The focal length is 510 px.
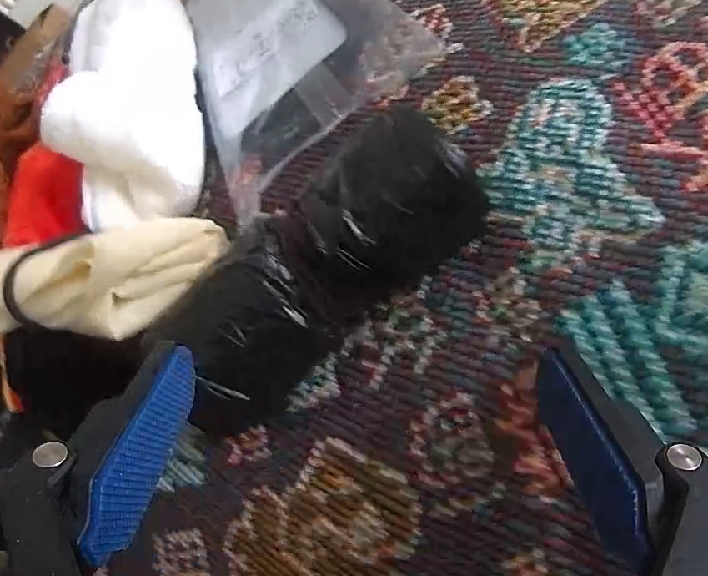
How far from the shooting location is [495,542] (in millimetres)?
112

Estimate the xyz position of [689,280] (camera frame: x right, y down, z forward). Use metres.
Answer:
(0.079, 0.001, 0.104)

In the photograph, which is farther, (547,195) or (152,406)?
(547,195)

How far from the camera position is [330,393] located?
0.495 ft

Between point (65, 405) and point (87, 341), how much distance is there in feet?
0.102

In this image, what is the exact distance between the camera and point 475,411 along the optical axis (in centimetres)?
12.6

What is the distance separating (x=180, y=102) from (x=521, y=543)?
19.9cm

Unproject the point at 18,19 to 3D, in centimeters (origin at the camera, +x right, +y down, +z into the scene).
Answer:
(-204.0, -151.7, 229.4)

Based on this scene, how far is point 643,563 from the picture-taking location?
0.198 feet

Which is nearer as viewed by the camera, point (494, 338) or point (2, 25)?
point (494, 338)

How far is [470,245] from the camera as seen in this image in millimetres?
140

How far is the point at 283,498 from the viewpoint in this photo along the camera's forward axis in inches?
5.85

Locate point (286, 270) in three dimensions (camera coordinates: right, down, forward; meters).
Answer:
(-0.017, -0.004, 0.127)

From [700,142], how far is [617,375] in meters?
0.065

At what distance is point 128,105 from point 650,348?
0.194 m

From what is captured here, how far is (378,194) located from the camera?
116 mm

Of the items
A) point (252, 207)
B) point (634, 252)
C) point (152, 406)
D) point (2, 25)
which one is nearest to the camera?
point (152, 406)

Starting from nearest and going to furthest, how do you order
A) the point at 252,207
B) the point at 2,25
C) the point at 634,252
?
the point at 634,252 → the point at 252,207 → the point at 2,25

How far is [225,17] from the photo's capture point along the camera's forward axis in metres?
0.240

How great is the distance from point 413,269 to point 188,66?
0.164m

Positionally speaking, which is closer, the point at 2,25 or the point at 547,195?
the point at 547,195

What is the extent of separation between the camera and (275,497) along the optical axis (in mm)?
150

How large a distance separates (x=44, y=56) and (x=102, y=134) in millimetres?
494
